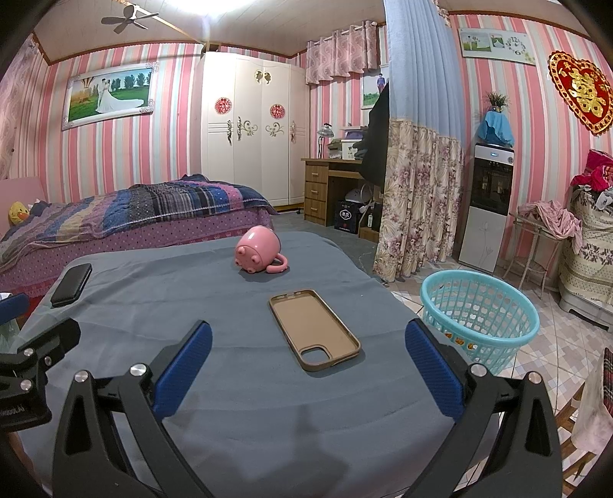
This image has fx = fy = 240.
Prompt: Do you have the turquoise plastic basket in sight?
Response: yes

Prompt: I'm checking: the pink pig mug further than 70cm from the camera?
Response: no

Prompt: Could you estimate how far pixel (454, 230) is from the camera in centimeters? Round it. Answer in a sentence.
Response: The z-distance from the camera to pixel (454, 230) is 157cm.

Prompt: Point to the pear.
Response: I don't see the pear anywhere in the frame.

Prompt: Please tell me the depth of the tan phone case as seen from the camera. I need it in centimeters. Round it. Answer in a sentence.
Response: The scene depth at the tan phone case is 30cm.

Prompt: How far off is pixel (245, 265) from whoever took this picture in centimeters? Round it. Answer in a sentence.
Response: The image puts pixel (245, 265) at a depth of 43cm.

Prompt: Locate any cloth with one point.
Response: (184, 291)

